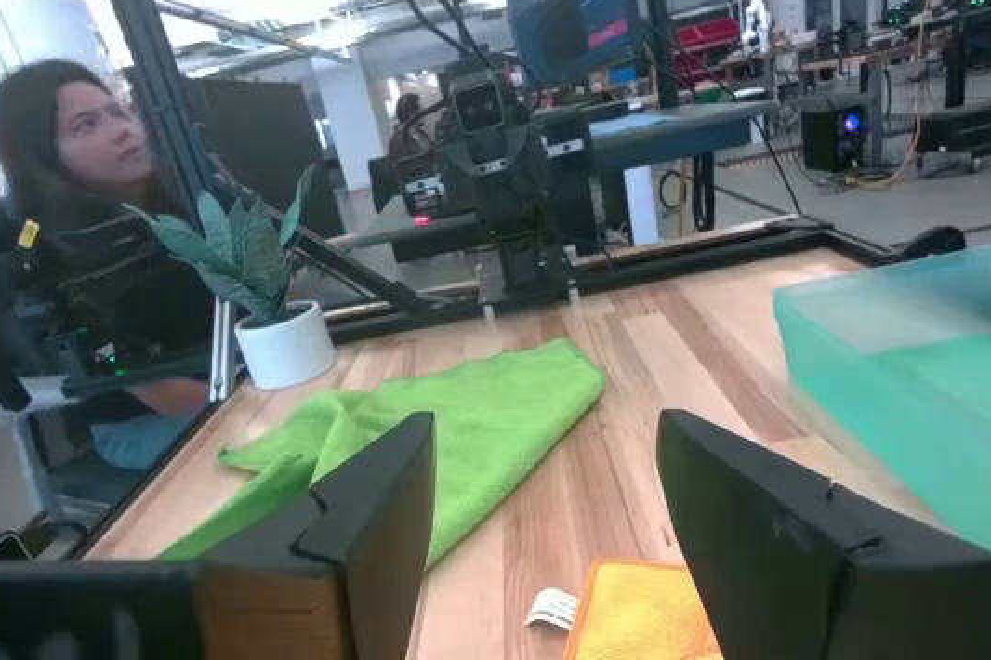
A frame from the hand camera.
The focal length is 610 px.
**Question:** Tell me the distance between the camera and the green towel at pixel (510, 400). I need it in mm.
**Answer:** Roughly 521mm.

